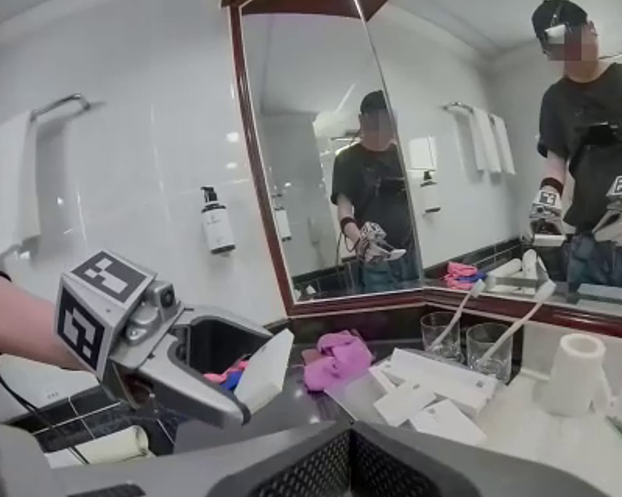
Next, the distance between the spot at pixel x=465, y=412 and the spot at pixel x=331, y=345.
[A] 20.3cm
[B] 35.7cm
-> [B] 35.7cm
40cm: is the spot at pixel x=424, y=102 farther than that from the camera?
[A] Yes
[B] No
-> [A] Yes
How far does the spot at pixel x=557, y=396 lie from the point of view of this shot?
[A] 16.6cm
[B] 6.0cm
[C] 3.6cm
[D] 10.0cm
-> [A] 16.6cm
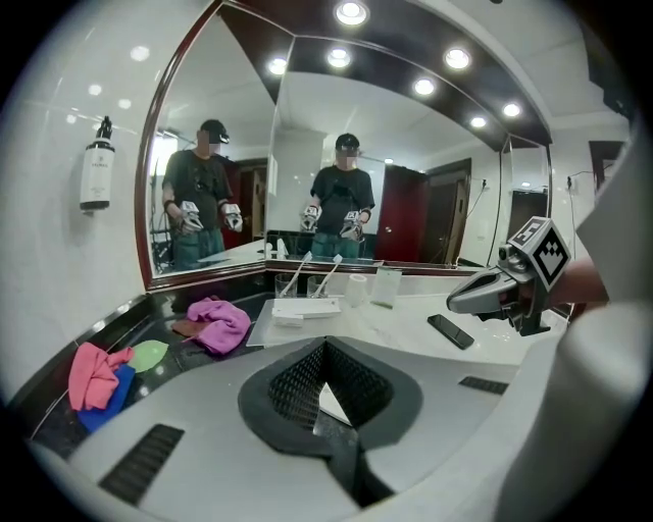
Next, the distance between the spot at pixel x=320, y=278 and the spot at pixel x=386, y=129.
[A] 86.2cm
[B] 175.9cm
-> [B] 175.9cm
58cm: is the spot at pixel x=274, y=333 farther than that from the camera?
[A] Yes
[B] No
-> [B] No
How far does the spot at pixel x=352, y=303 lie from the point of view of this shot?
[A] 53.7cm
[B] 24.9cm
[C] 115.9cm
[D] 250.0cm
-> [A] 53.7cm
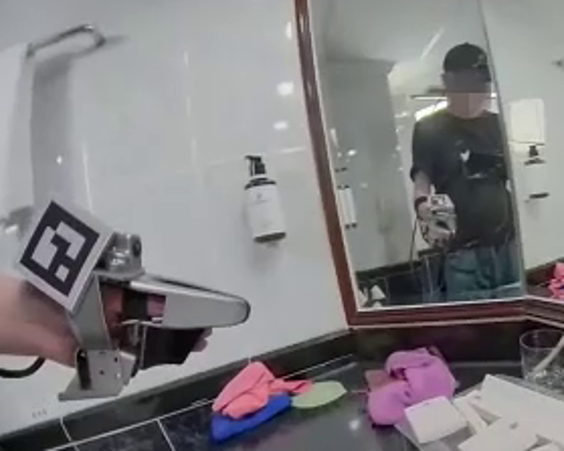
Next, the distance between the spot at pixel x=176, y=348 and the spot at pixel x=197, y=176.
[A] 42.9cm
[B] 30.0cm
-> [A] 42.9cm
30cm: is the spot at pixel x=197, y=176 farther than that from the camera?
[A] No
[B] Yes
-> [B] Yes
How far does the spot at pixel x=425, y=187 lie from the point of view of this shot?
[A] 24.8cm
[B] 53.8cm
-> [B] 53.8cm
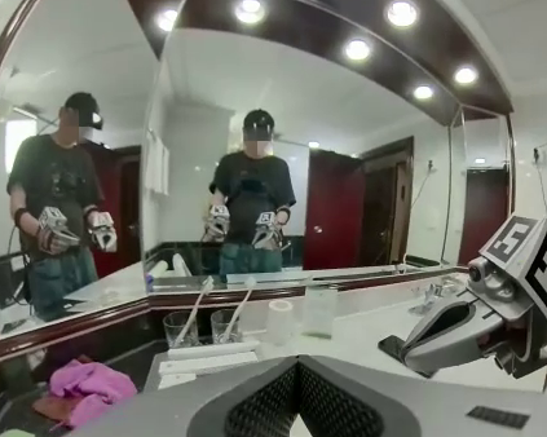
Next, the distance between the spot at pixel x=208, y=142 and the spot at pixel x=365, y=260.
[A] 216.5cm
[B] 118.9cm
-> [A] 216.5cm
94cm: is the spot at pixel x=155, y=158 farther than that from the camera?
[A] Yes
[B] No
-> [A] Yes
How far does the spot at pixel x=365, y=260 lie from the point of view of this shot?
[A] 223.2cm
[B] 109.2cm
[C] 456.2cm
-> [A] 223.2cm
